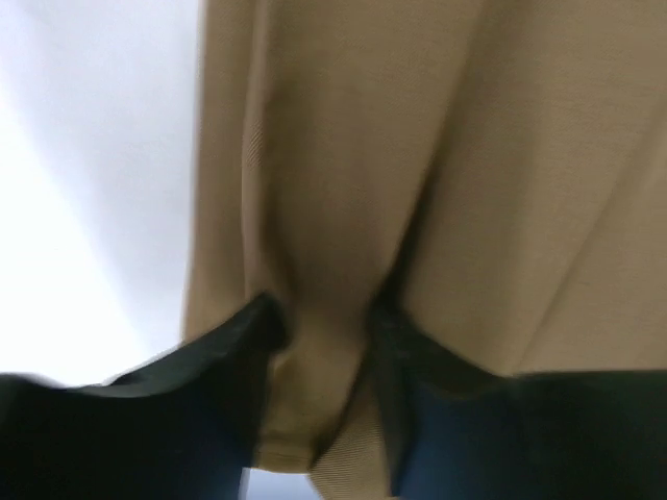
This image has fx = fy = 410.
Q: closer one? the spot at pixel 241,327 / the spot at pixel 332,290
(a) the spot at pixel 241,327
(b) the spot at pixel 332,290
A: (a)
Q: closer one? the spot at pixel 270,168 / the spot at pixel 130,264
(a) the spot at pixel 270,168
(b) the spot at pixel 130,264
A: (a)
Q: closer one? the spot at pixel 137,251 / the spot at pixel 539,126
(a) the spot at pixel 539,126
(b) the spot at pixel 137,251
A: (a)
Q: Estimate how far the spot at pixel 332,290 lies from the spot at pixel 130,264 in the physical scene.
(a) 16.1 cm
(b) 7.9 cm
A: (b)
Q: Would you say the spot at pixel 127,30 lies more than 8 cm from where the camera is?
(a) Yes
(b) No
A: (a)
